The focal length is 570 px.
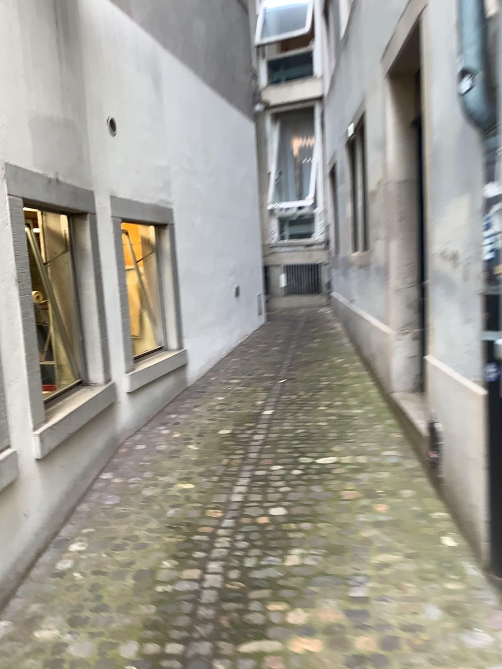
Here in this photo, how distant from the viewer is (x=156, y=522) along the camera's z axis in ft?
10.0

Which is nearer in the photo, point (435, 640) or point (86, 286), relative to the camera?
point (435, 640)

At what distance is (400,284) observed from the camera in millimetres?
4063

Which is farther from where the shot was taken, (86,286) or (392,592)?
(86,286)

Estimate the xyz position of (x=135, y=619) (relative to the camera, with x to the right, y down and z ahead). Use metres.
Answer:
(-0.48, 1.17, 2.36)

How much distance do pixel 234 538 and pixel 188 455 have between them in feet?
3.55

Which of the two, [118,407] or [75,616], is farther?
[118,407]

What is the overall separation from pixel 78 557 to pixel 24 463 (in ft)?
1.76

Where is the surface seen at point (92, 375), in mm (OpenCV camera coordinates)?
(-1110, 285, 3991)

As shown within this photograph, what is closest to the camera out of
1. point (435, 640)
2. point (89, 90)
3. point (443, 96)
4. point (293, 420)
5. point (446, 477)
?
point (435, 640)

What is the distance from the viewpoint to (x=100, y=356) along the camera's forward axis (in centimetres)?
401

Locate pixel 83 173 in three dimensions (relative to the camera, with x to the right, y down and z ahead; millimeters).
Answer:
(-1087, -1043, 3710)

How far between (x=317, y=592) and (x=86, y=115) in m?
3.21

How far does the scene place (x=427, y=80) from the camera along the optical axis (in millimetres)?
2927

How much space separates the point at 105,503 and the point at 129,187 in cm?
241

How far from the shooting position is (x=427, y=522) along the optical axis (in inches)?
113

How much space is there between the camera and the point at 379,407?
4.58 m

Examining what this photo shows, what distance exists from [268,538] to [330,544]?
307mm

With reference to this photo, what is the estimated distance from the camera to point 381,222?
4450 mm

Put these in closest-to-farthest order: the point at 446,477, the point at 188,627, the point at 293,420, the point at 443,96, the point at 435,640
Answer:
the point at 435,640 < the point at 188,627 < the point at 443,96 < the point at 446,477 < the point at 293,420

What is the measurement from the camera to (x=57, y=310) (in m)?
3.85

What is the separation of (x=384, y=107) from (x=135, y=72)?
2066mm

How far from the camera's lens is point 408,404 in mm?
3732
